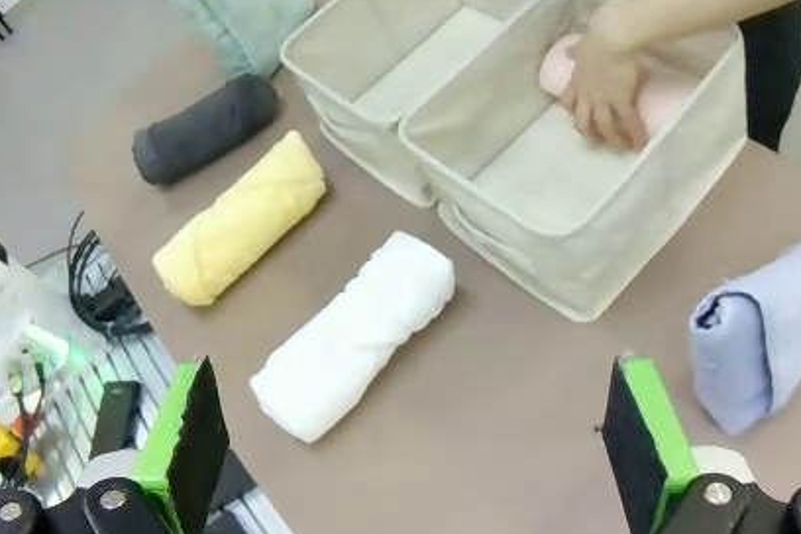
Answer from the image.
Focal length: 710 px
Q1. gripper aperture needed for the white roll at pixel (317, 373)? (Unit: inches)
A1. 2.9 inches

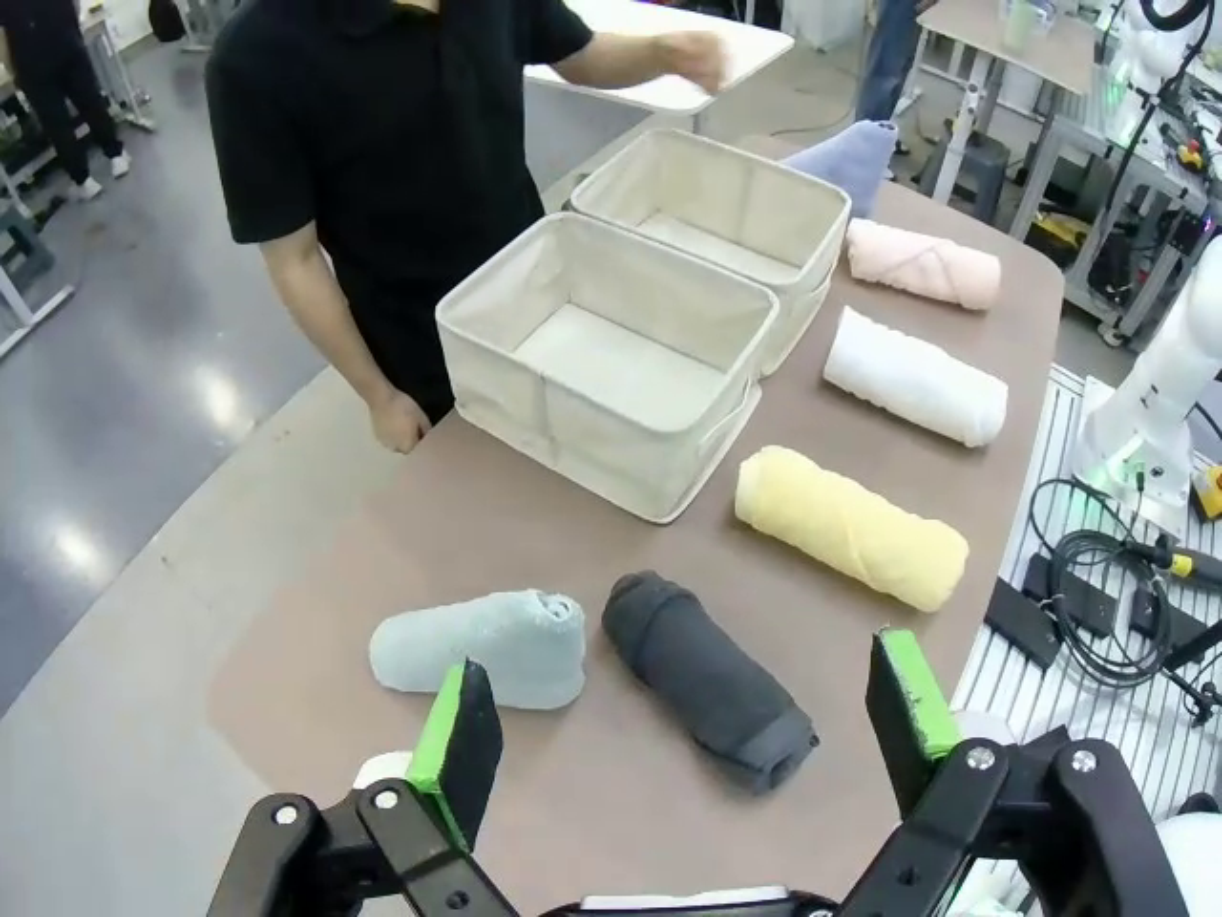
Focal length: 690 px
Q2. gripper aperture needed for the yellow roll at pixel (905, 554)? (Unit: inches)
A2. 3.0 inches

